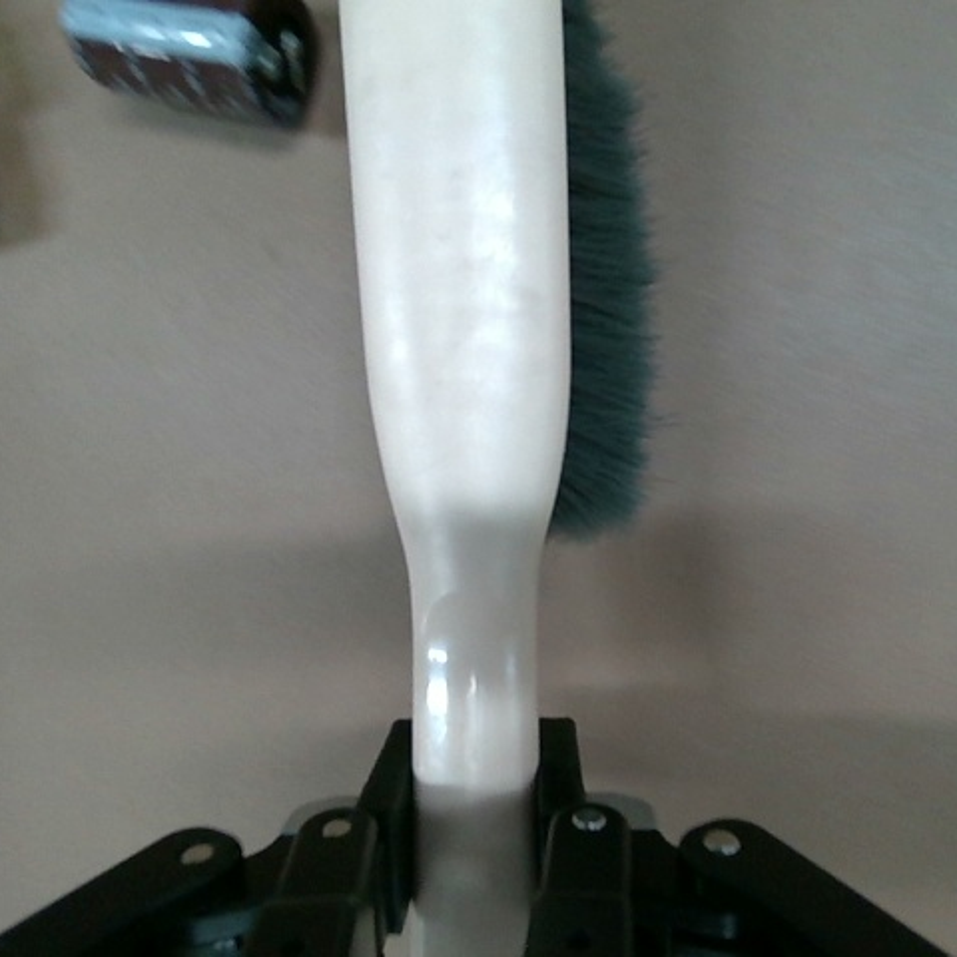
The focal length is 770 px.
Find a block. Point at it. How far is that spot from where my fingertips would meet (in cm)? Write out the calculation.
Where the fingertips would meet: at (482, 762), depth ≈ 16.4 cm
Block: at (186, 50), depth ≈ 17.2 cm
Ahead = object depth - fingertip depth = 17.2 - 16.4 = 0.8 cm
Right of the fingertips ≈ -6.7 cm
Down from the fingertips ≈ -15.7 cm
Straight-line distance = sqrt(ahead^2 + right^2 + down^2) = sqrt(0.8^2 + (-6.7)^2 + (-15.7)^2) = 17.1 cm
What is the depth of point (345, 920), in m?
0.089
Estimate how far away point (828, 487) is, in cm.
16.2
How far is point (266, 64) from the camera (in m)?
0.174
